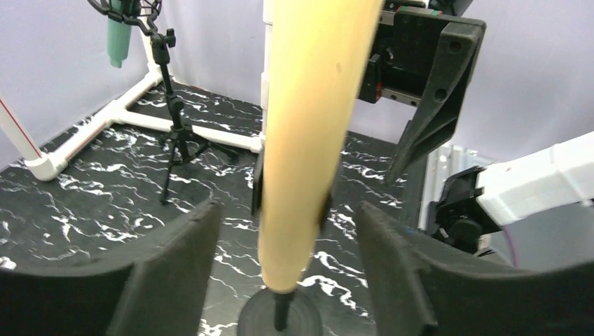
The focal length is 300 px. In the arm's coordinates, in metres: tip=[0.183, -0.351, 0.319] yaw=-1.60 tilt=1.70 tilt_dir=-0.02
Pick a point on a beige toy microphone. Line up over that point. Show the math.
Beige toy microphone: pixel (324, 28)
Going straight down, the gripper lands at: (286, 206)
Offset right in the image: about 0.006 m
Offset up in the image: about -0.006 m, ignoring height (the point only appears above the landing spot because of the viewpoint)
Image right, in the arm's axes = (cos(yaw), sin(yaw)) = (cos(-1.60), sin(-1.60)) = (-0.029, -1.000)
Image up, in the arm's axes = (-sin(yaw), cos(yaw)) = (1.000, -0.029)
Move = offset right * image right + offset up * image up = 0.006 * (-0.029, -1.000) + (-0.006) * (1.000, -0.029) = (-0.006, -0.006) m
Goal = tip + move = (0.183, -0.351) + (-0.006, -0.006) = (0.177, -0.357) m
Length of the move = sqrt((-0.006)^2 + (-0.006)^2) = 0.008 m
Already lined up (within 0.02 m)? 0.008 < 0.02, so yes
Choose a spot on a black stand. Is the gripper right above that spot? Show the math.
Black stand: pixel (182, 134)
Going straight down, the gripper lands at: (286, 206)
Offset right in the image: about -0.174 m
Offset up in the image: about 0.331 m
Image right, in the arm's axes = (cos(yaw), sin(yaw)) = (cos(-1.60), sin(-1.60)) = (-0.029, -1.000)
Image up, in the arm's axes = (-sin(yaw), cos(yaw)) = (1.000, -0.029)
Move = offset right * image right + offset up * image up = -0.174 * (-0.029, -1.000) + 0.331 * (1.000, -0.029) = (0.336, 0.164) m
Goal = tip + move = (0.183, -0.351) + (0.336, 0.164) = (0.519, -0.187) m
Length of the move = sqrt(0.336^2 + 0.164^2) = 0.374 m
Lined up (within 0.02 m)? 0.374 >= 0.02, so no
